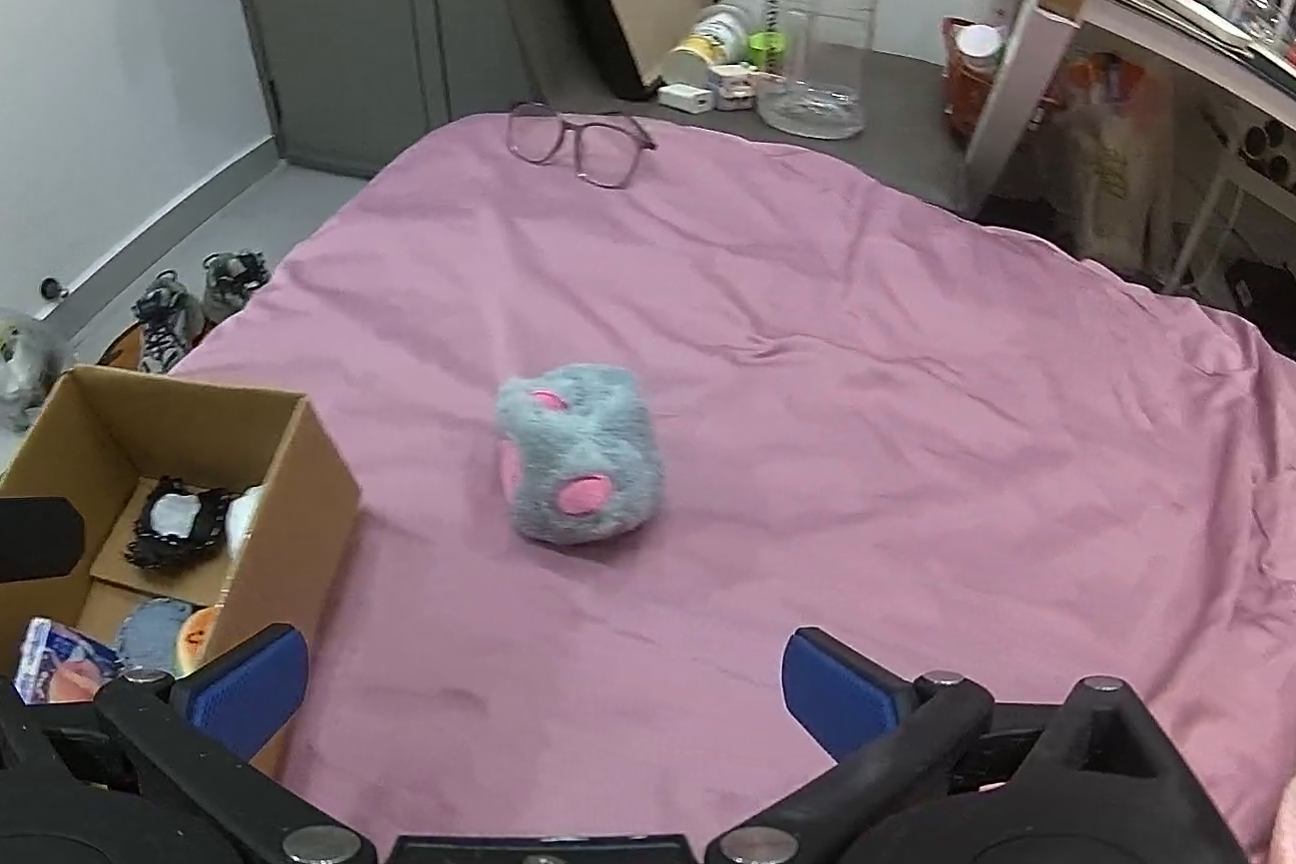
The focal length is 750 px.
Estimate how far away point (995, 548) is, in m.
0.329
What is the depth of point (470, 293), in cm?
48.5
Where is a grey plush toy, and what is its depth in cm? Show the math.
Pixel: (579, 468)
Opposite edges: (504, 466), (657, 442)
Apparent size = √((657 − 504)² + (466 − 442)²) = 155 px
Real size ≈ 7.2 cm
Depth = focal length × real size / apparent size = 750 × 7.2 / 155 = 34.8 cm
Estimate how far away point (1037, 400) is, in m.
0.390
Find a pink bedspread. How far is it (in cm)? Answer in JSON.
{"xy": [871, 393], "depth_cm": 40.7}
